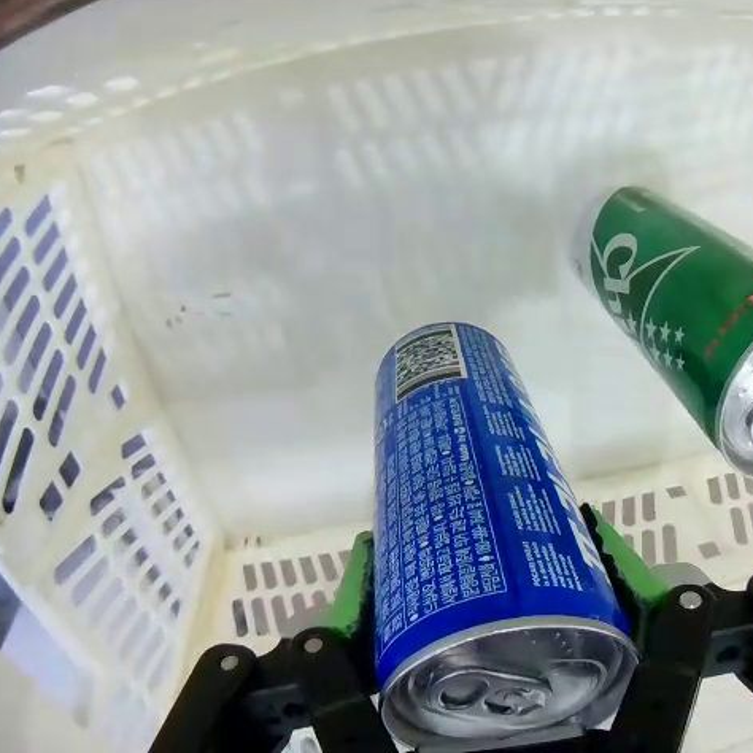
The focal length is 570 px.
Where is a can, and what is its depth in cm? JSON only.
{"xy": [504, 642], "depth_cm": 9.1}
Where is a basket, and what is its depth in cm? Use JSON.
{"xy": [204, 204], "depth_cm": 21.3}
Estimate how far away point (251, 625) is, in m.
0.26
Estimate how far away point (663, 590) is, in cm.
10.4
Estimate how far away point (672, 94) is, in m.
0.21
